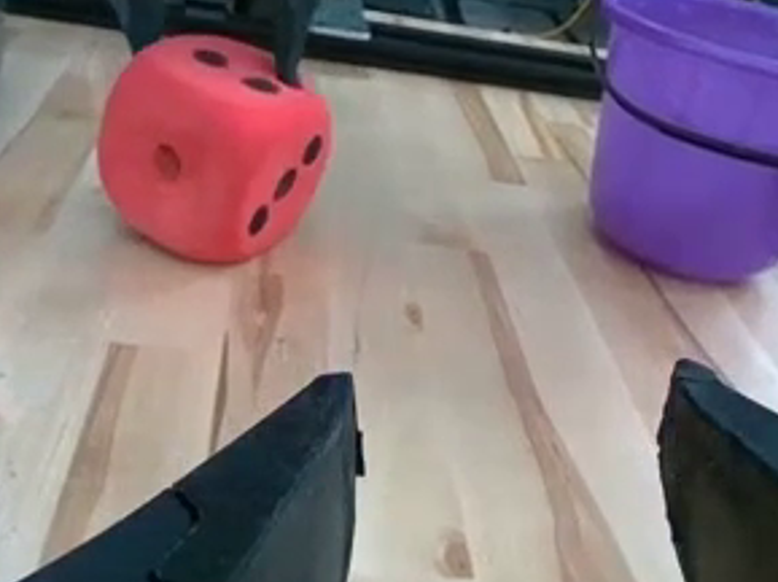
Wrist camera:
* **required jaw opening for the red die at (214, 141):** 10.2 cm
